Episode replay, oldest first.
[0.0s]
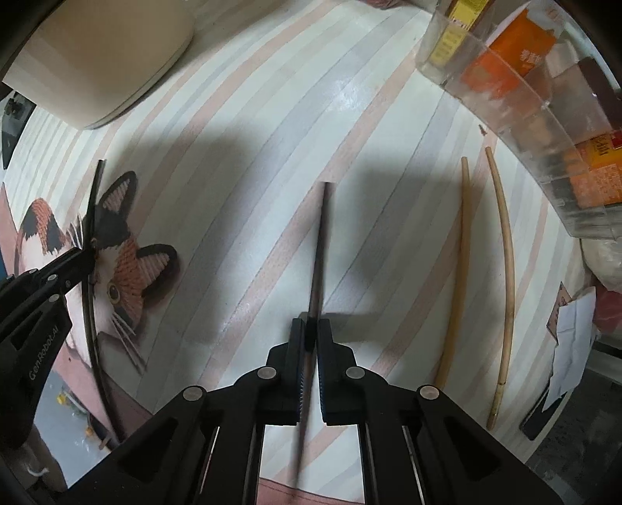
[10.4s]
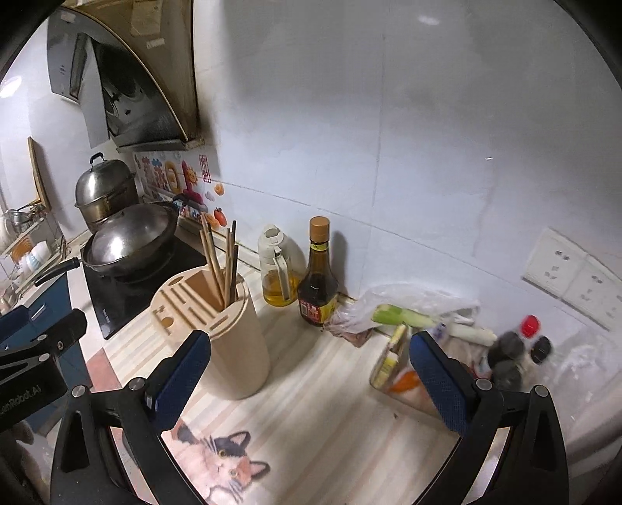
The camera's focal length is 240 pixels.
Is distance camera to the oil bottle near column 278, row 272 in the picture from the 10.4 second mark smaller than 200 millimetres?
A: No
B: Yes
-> A: No
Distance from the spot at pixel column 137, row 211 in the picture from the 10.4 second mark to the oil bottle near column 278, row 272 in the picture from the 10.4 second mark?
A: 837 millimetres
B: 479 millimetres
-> B: 479 millimetres
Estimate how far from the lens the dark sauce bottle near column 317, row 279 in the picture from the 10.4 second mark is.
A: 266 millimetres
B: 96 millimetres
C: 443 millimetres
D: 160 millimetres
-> C: 443 millimetres
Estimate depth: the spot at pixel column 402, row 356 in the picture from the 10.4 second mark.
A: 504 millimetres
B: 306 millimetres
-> B: 306 millimetres
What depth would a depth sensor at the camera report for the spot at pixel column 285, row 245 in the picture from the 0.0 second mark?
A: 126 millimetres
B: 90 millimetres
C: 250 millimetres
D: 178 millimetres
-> A: 126 millimetres
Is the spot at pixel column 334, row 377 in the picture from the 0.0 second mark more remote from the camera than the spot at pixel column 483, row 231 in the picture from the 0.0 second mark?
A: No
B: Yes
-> A: No
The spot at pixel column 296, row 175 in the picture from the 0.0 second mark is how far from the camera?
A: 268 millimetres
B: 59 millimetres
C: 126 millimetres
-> C: 126 millimetres
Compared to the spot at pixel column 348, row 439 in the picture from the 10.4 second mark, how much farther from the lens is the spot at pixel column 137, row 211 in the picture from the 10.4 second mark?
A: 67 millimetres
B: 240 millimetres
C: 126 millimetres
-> B: 240 millimetres
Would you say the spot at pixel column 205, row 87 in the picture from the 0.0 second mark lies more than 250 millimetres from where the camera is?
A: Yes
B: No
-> B: No
